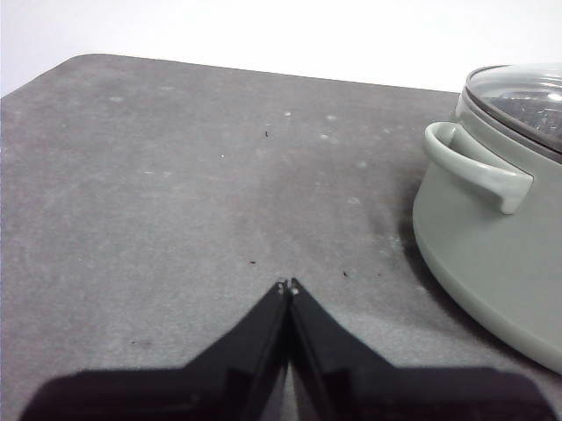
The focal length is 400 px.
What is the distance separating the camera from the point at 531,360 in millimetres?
263

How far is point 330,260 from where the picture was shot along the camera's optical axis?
32.3 centimetres

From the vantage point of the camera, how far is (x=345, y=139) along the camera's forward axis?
528 mm

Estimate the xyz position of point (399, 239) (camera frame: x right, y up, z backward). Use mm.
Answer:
(100, -25, -359)

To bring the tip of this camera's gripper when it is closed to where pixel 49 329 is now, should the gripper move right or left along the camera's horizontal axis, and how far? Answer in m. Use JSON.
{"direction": "left", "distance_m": 0.144}

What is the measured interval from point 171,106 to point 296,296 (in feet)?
1.62

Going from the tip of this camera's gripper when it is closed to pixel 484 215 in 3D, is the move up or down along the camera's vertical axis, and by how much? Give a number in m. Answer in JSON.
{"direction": "up", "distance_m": 0.024}

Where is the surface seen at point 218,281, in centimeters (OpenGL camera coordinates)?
(-5.0, -5.2, -29.0)

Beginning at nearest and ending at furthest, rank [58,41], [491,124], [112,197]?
1. [491,124]
2. [112,197]
3. [58,41]

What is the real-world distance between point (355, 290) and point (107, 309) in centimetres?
17.2

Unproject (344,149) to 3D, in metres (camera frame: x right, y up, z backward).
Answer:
(0.072, 0.078, -0.502)

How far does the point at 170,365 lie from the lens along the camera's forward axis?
0.763 ft

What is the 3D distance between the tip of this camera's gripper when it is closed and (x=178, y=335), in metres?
0.14

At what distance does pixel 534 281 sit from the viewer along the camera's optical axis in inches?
8.87

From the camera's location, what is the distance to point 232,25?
2.277ft

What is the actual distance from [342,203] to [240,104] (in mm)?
273

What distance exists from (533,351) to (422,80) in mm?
624

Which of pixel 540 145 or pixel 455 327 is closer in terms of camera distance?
pixel 540 145

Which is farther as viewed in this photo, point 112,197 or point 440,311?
point 112,197

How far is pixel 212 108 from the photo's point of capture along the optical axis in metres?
0.56

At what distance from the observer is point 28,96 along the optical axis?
51.9 centimetres

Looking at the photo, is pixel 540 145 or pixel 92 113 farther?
pixel 92 113

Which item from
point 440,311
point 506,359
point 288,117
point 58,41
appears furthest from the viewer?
point 58,41

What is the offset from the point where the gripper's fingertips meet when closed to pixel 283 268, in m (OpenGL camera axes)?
(-0.003, -0.018, -0.177)

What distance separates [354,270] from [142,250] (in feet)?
0.54

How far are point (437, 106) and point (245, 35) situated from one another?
35.5cm

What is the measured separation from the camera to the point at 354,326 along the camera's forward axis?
27.1cm
